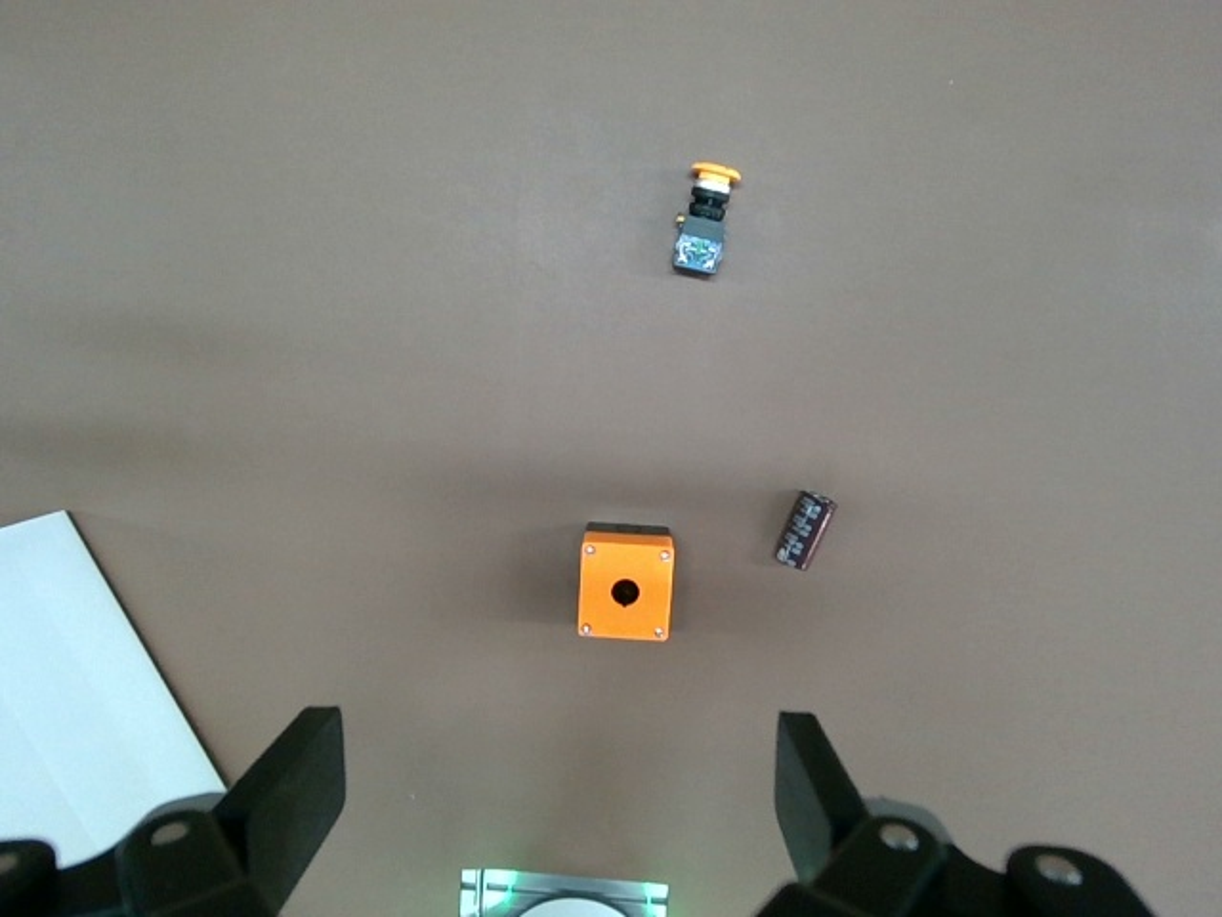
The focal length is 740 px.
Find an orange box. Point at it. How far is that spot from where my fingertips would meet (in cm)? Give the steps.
Where the fingertips would meet: at (567, 730), depth ≈ 16.4 cm
Orange box: at (625, 558), depth ≈ 57.3 cm
Forward = object depth - fingertip depth = 57.3 - 16.4 = 40.9 cm
Right of the fingertips ≈ 1.8 cm
Down from the fingertips ≈ 1.5 cm
Distance = √(forward² + right² + down²) = √(40.9² + 1.8² + 1.5²) = 41.0 cm
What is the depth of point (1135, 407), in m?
0.603
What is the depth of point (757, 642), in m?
0.649
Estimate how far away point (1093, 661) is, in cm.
64.6
